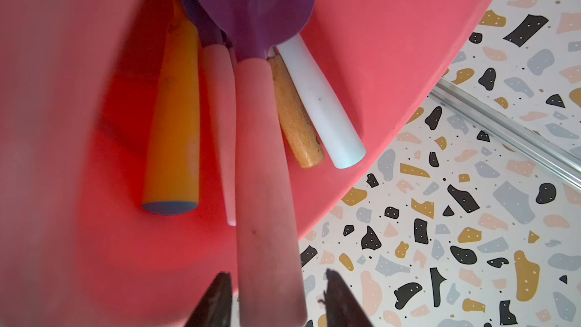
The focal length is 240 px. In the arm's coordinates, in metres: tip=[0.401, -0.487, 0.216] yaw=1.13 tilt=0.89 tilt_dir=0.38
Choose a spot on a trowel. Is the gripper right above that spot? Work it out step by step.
Trowel: pixel (263, 205)
Where the gripper would land: (200, 180)
Gap right in the picture ≈ 0.012 m
Gap up in the picture ≈ 0.014 m (as if seen from straight overhead; perspective puts the point's pixel below the landing spot)
Picture right, in the arm's axes = (cos(yaw), sin(yaw)) = (cos(1.13), sin(1.13)) = (0.427, 0.904)
Picture up, in the arm's axes = (-sin(yaw), cos(yaw)) = (-0.904, 0.427)
Move = gap right × picture right + gap up × picture up = 0.012 × (0.427, 0.904) + 0.014 × (-0.904, 0.427) = (-0.008, 0.017) m
Target = tip + move = (0.401, -0.487) + (-0.008, 0.017) = (0.393, -0.470) m
Length of the move = √((-0.008)² + 0.017²) = 0.019 m
Lined up (within 0.02 m)? 0.019 < 0.02, so yes
